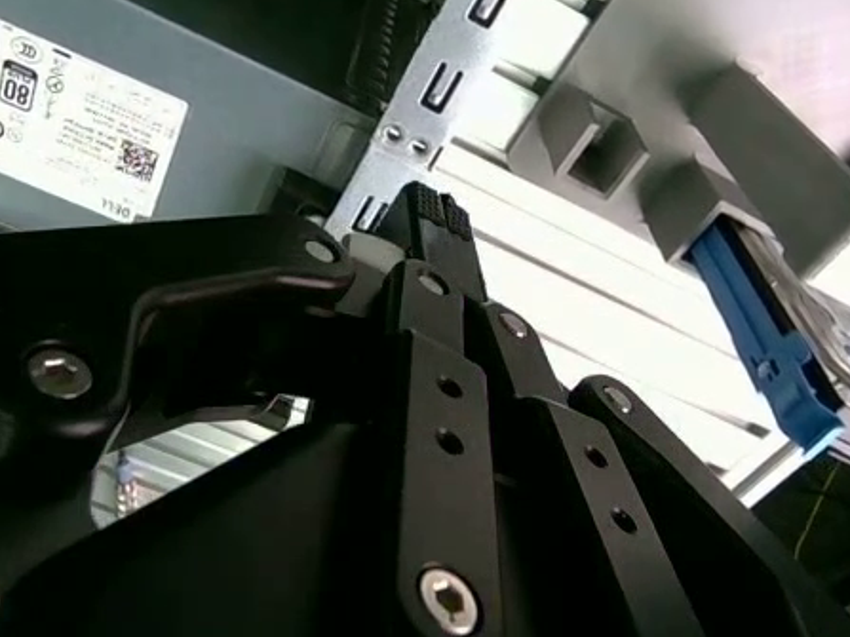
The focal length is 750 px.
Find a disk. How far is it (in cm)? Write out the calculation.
Position in the image: (771, 350)
Edges: (738, 352), (791, 323)
Span in the image = √((791 - 738)² + (352 - 323)²) = 60 px
Actual span ≈ 2.1 cm
Distance = focal length × actual span / span in the image = 750 × 2.1 / 60 = 26.2 cm
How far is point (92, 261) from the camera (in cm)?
8.8
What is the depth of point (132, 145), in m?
0.200
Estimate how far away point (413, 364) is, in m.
0.096
